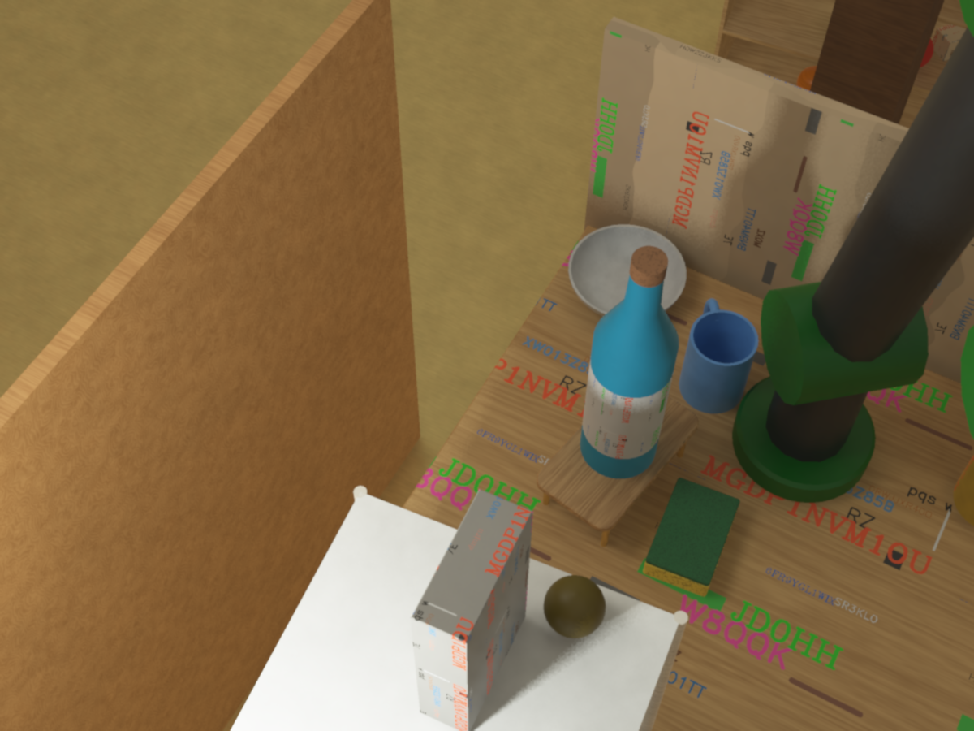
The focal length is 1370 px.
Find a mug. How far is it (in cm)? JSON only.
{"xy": [721, 346], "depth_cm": 146.4}
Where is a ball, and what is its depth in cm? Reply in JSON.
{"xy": [574, 607], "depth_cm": 97.4}
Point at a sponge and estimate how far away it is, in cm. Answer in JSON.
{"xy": [691, 537], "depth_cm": 134.1}
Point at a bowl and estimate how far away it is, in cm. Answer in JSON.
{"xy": [611, 263], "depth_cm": 156.1}
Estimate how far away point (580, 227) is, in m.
2.52
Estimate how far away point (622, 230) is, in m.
1.55
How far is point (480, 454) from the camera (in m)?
1.43
